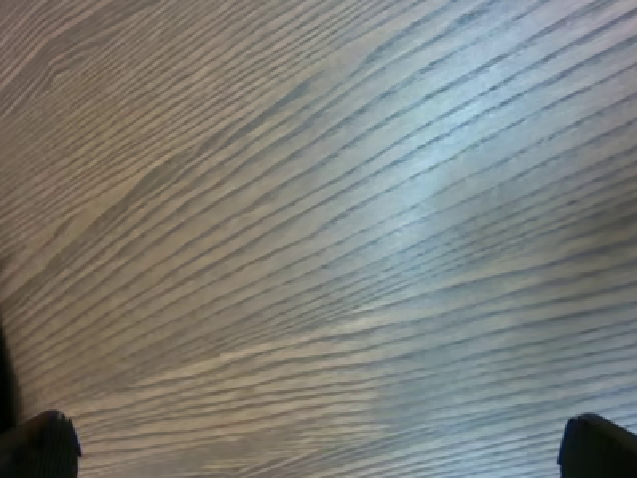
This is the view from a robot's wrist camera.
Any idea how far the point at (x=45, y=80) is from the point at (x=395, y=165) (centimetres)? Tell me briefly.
Somewhere around 23.5 cm.

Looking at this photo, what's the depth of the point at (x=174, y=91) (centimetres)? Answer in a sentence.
The point at (x=174, y=91) sits about 29.6 cm away.

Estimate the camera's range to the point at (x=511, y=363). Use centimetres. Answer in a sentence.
Its depth is about 25.1 cm.

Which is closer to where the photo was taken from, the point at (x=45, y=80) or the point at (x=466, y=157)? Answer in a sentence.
That would be the point at (x=466, y=157).

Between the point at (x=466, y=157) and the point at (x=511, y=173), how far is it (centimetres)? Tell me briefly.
~2.1 cm

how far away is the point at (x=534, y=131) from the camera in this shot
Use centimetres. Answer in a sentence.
I'd say 22.8 cm.

